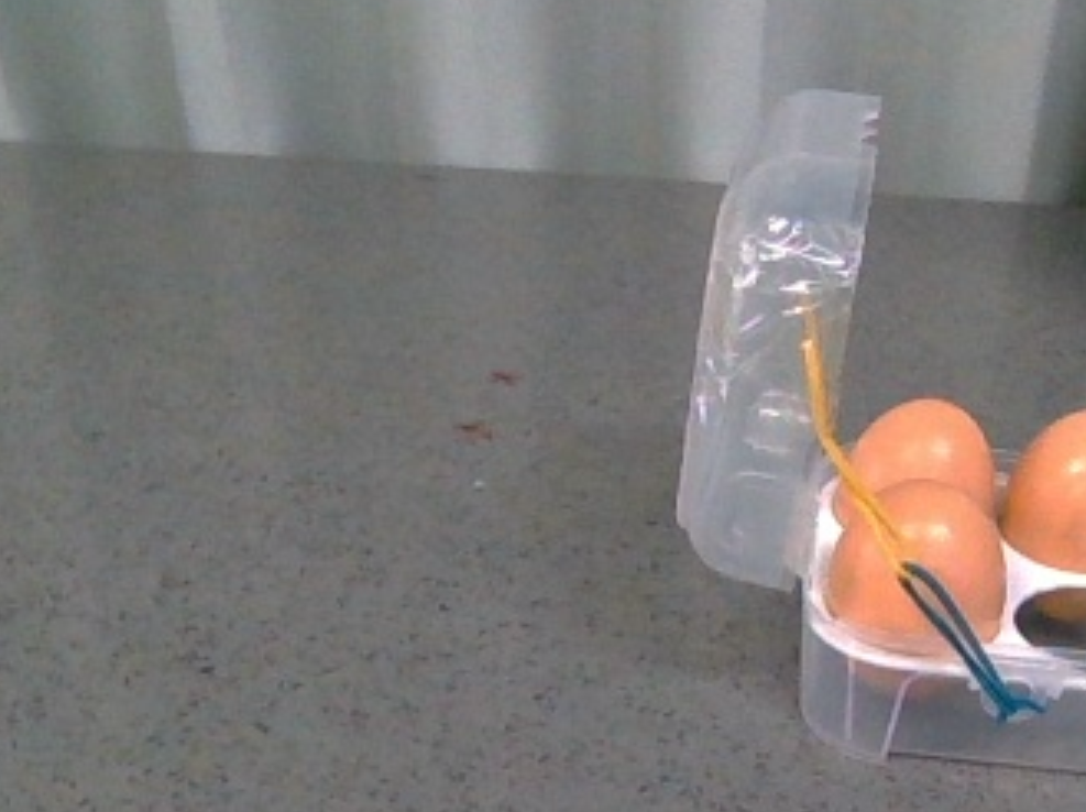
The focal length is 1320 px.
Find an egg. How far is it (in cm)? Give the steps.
Position in the image: (925, 440)
Edge pixels: (863, 437), (993, 460)
Size in the image = sqrt((993 - 863)**2 + (460 - 437)**2) = 132 px
Real size ~ 3.5 cm
Distance from the camera = focal length * real size / size in the image = 1320 * 3.5 / 132 = 35.0 cm
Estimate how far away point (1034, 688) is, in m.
0.304
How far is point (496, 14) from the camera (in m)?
0.722
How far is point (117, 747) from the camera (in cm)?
31.7
